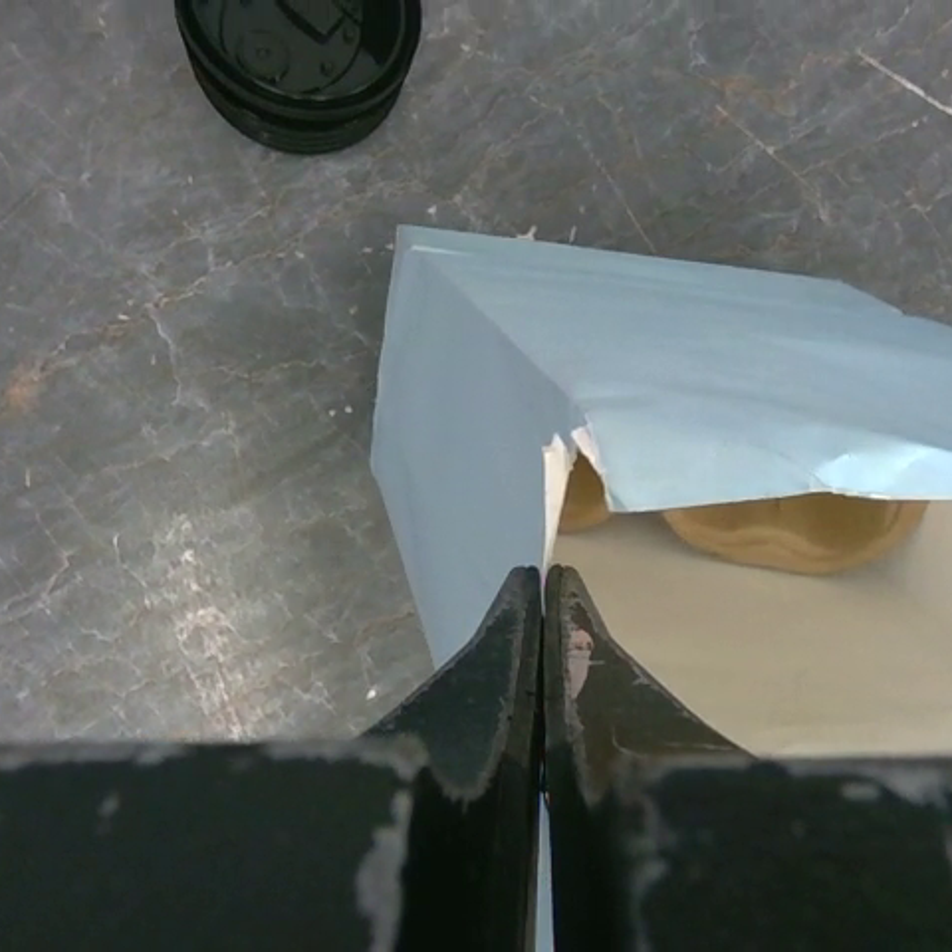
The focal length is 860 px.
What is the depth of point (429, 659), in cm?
40.7
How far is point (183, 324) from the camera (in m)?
0.375
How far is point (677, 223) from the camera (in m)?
0.431
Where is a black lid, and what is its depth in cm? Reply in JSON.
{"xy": [298, 60], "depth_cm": 33.3}
